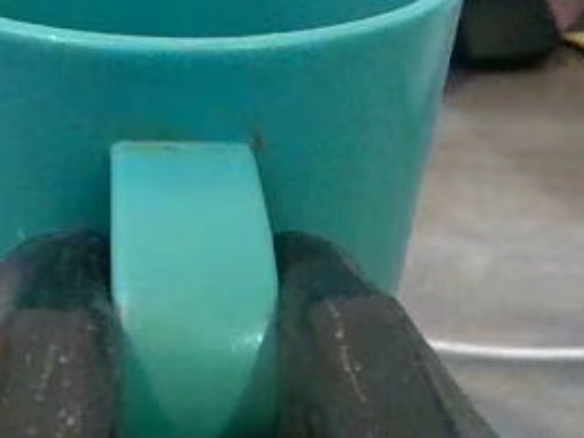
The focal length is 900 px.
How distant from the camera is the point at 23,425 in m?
0.06

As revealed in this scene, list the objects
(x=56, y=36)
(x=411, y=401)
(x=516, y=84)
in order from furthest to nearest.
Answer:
(x=516, y=84) → (x=56, y=36) → (x=411, y=401)

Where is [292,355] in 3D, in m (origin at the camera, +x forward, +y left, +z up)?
(0.072, 0.000, -0.011)

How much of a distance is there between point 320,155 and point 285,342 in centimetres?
3.3

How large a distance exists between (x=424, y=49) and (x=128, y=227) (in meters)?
0.05

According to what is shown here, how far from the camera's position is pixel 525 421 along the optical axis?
0.23 metres

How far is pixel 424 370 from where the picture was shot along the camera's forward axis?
7.0cm

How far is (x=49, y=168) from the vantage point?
0.10 m

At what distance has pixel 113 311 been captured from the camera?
73 mm

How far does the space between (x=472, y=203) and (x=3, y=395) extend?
274mm

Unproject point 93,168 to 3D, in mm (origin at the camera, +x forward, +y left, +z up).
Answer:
(94, 21, 5)

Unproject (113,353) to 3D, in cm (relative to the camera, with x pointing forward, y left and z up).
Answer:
(6.7, 1.4, -1.0)

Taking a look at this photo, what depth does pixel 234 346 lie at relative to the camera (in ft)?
0.24

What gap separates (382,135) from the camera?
0.359 feet

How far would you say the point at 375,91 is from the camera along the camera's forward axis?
10.3 cm

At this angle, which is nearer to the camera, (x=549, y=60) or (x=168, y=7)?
(x=168, y=7)

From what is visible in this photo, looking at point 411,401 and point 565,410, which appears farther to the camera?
point 565,410

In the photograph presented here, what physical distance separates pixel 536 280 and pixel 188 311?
22.4cm

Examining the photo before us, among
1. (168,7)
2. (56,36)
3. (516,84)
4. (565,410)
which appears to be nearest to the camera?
(56,36)

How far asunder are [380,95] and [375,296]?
33 mm

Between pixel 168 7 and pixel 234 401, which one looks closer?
pixel 234 401

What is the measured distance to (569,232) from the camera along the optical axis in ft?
1.01
